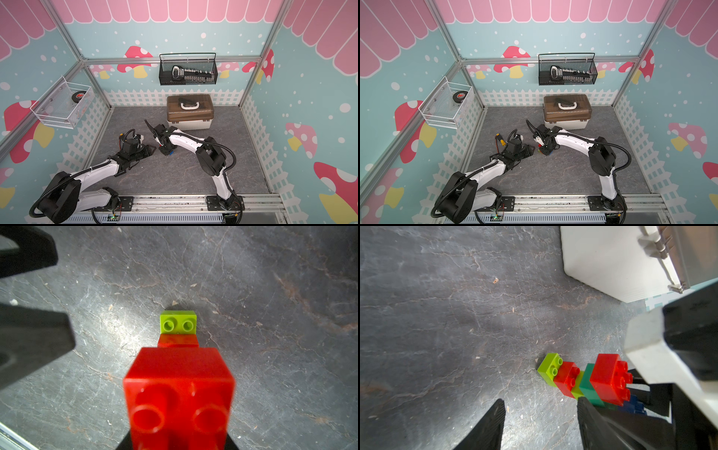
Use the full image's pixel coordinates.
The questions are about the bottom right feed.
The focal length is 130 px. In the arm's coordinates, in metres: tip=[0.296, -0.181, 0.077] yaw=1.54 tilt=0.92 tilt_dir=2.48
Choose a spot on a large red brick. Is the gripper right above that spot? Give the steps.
Large red brick: pixel (608, 377)
Spot straight below the gripper: (505, 392)
Offset right in the image ~ 0.052 m
Offset up in the image ~ 0.019 m
Image right, in the arm's axes = (cos(yaw), sin(yaw)) = (cos(1.54), sin(1.54)) = (0.031, 1.000)
Image up, in the arm's axes = (-sin(yaw), cos(yaw)) = (-1.000, 0.031)
Move = offset right * image right + offset up * image up = 0.052 * (0.031, 1.000) + 0.019 * (-1.000, 0.031) = (-0.017, 0.053) m
Target = tip + move = (0.296, -0.181) + (-0.017, 0.053) = (0.279, -0.128) m
Distance to move = sqrt((-0.017)**2 + 0.053**2) = 0.056 m
Lined up (within 0.02 m)? 0.056 >= 0.02, so no
